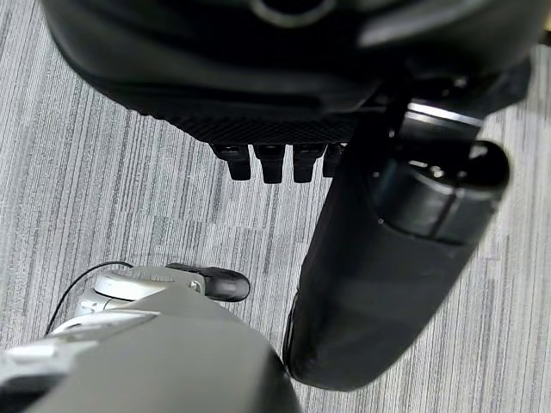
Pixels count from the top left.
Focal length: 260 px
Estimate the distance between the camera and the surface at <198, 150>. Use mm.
635mm or so.
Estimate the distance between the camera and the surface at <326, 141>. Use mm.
83mm or so.
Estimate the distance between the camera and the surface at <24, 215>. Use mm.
579mm or so.
